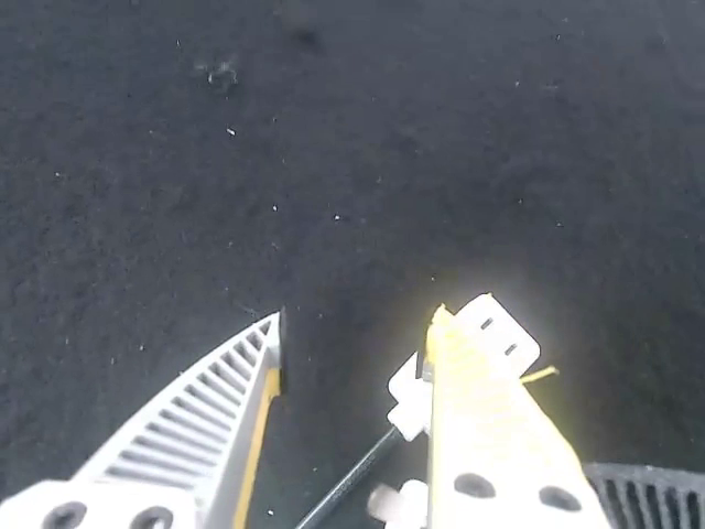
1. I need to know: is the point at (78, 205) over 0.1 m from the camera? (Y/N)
Y
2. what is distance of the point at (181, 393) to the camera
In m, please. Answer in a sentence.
The z-distance from the camera to the point at (181, 393) is 0.09 m.
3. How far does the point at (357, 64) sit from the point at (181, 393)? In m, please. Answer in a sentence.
Between the point at (181, 393) and the point at (357, 64), the distance is 0.22 m.
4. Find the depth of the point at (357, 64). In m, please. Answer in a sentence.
Looking through the camera, the point at (357, 64) is about 0.26 m away.
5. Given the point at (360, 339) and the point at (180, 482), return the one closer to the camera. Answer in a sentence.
The point at (360, 339) and the point at (180, 482) differ in depth, and the closer of them is the point at (180, 482).
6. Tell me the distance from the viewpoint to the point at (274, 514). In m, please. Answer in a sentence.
From the viewpoint of this photo, the point at (274, 514) is 0.17 m away.
